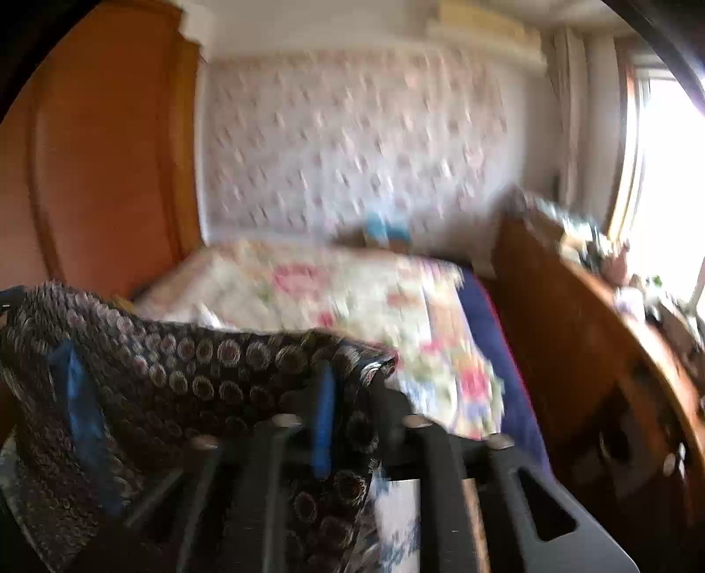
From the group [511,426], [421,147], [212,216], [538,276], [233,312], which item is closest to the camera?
[511,426]

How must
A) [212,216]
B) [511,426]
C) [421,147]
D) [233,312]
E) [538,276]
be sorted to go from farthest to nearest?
[212,216] > [421,147] > [538,276] > [233,312] > [511,426]

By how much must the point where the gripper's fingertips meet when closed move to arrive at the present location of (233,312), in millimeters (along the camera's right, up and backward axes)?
(-401, 2, -768)

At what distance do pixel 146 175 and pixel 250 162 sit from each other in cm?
107.7

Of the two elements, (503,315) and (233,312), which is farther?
(503,315)

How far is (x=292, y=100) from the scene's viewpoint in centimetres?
149.9

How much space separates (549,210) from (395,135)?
1118 millimetres

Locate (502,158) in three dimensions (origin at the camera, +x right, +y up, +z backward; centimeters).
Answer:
(111.3, 104.0, -155.2)

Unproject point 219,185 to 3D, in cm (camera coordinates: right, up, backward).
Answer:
(-101.9, 92.5, -185.3)

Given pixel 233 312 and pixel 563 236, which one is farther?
pixel 563 236

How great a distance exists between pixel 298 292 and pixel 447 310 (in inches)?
23.38

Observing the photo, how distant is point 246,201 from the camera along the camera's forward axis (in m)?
1.92

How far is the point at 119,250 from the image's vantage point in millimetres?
768

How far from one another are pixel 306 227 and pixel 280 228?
0.21 metres

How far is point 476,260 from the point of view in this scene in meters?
1.97

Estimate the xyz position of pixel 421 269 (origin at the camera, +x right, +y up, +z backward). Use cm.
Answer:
(36.1, 16.7, -132.4)

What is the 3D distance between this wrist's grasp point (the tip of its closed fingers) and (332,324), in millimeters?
787

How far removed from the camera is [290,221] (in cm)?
197.6

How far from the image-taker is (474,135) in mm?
1499

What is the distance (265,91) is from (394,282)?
64.66 inches

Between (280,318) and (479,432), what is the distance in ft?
2.31

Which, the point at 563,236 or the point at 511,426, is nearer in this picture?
the point at 511,426

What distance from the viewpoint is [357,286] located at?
1142 mm

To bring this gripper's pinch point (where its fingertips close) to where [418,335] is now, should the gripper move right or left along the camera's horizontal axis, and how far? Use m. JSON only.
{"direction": "right", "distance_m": 0.234}

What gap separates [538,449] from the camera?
1.707 ft

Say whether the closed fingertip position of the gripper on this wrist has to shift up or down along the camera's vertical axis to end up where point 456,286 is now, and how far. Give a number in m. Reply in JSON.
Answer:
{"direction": "up", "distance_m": 0.112}

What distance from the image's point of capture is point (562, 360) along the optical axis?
104.3 centimetres
